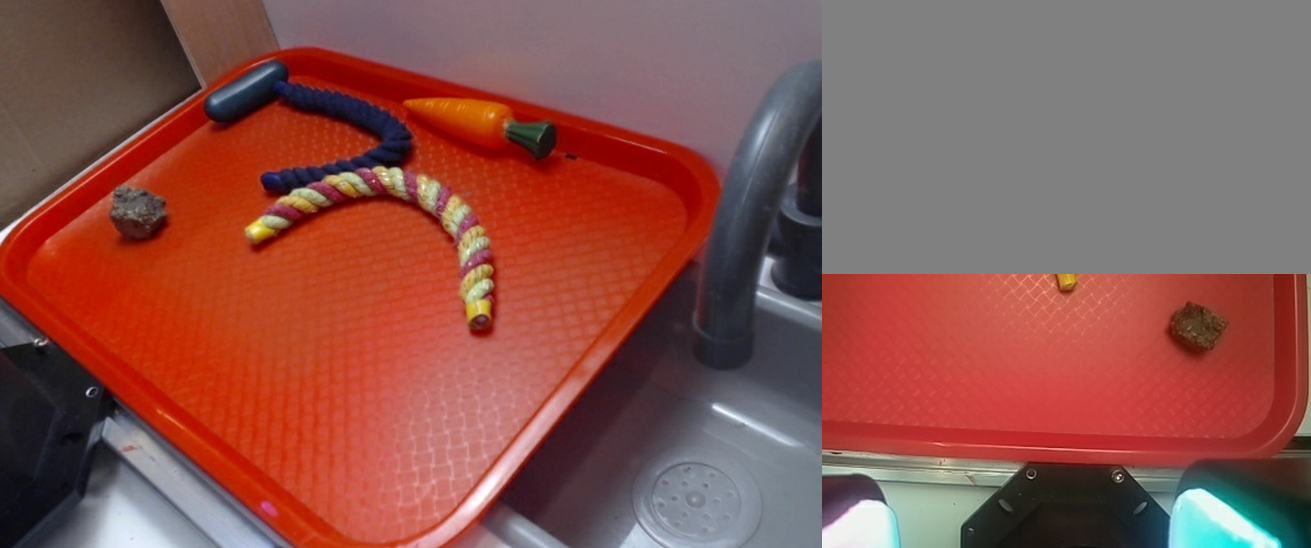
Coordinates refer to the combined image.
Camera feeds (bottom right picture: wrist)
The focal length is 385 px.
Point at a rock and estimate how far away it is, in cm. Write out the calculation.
Position in the image: (1200, 326)
Edge pixels: (1174, 315), (1217, 338)
Span in pixels = sqrt((1217 - 1174)**2 + (338 - 315)**2) = 49 px
Real span ~ 3.4 cm
Depth = focal length * real span / span in pixels = 385 * 3.4 / 49 = 26.7 cm
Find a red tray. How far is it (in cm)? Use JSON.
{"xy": [1019, 419], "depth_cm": 28.1}
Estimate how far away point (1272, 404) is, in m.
0.270
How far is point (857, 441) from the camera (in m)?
0.280
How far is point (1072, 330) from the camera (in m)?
0.282
